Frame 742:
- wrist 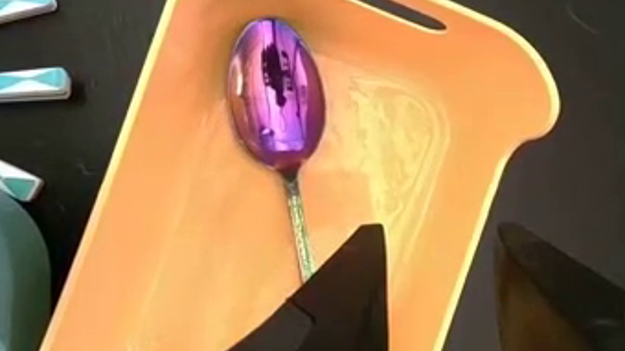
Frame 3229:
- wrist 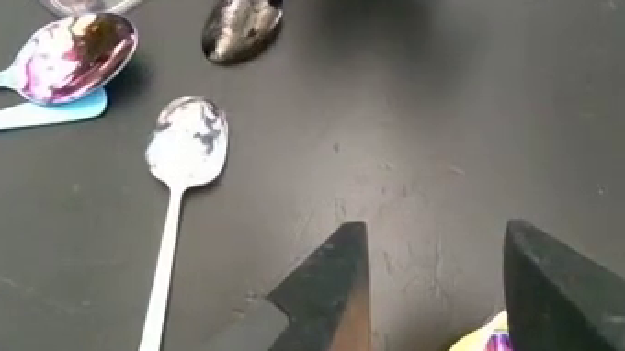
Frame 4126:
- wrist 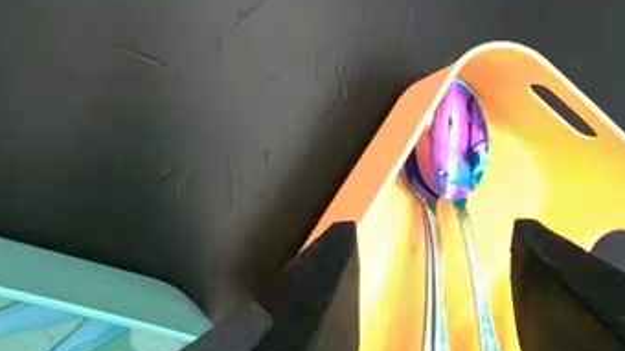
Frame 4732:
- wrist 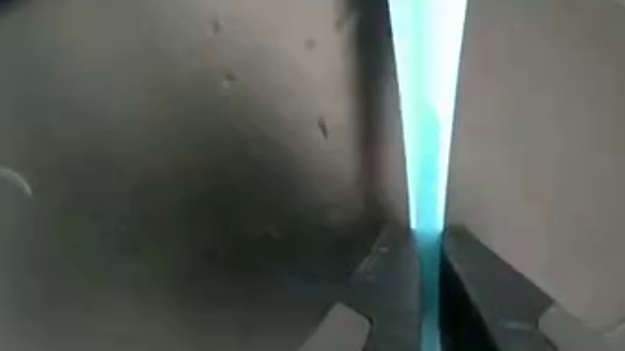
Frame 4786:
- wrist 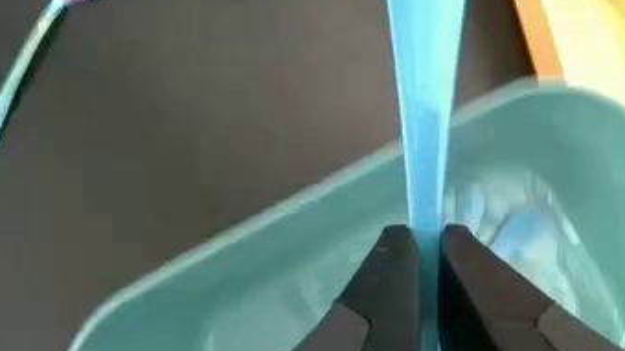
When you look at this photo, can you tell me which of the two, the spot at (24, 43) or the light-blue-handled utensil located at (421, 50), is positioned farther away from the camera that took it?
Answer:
The spot at (24, 43)
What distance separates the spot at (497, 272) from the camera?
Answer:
3.2 in
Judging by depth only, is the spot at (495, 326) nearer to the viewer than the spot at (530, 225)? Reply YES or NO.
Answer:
YES
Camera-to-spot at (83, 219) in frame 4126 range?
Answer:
12.2 in
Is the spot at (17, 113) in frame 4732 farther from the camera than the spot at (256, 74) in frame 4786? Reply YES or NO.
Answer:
NO
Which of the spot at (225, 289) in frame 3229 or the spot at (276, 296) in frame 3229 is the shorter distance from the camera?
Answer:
The spot at (276, 296) in frame 3229
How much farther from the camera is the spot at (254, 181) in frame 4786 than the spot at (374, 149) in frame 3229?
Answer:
2.4 in
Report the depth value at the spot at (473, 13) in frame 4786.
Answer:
15.0 in
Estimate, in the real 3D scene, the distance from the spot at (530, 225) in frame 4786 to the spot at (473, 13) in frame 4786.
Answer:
5.6 in
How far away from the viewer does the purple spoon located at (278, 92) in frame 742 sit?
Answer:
9.7 in
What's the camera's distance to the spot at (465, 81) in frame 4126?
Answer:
12.5 in
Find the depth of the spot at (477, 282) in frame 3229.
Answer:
12.2 in
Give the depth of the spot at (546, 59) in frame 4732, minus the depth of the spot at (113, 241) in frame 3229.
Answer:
-6.5 in
